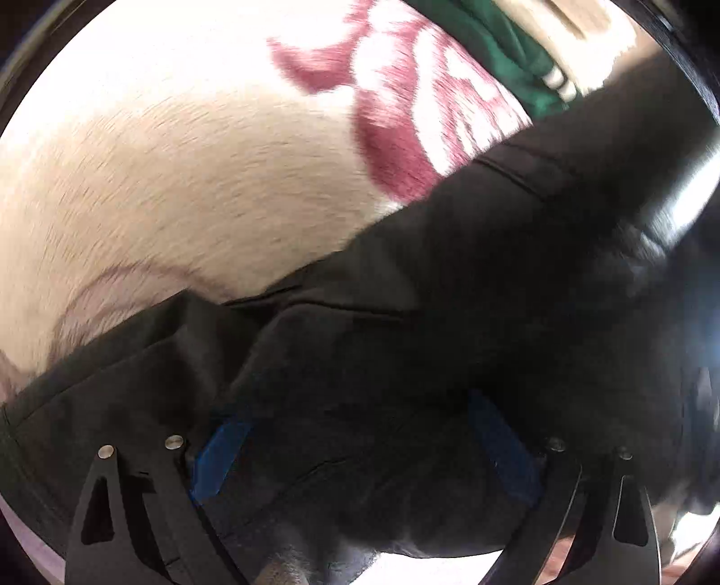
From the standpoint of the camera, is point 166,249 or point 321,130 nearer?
point 166,249

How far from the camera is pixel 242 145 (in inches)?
4.29

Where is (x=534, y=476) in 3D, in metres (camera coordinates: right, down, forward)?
(0.050, 0.052, 0.058)

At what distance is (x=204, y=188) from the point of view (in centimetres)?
10.3

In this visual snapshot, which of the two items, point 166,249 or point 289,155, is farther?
point 289,155

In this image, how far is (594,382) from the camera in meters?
0.06

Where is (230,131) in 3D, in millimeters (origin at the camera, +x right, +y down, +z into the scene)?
(-66, -82, 105)

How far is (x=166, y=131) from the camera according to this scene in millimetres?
88

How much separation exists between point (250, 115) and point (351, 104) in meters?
0.06

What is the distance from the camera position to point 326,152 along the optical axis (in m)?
0.13

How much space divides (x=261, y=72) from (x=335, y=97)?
0.05 metres

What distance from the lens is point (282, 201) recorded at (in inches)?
4.78

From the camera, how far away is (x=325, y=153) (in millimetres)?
129

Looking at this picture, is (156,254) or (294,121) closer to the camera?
(156,254)

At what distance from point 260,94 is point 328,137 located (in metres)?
0.05

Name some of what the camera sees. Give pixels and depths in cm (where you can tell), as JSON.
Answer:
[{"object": "black garment", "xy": [450, 293]}, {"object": "cream blanket", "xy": [158, 180], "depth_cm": 9.2}]

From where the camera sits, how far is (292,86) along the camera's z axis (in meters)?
0.12

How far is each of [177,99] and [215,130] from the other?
0.03 metres
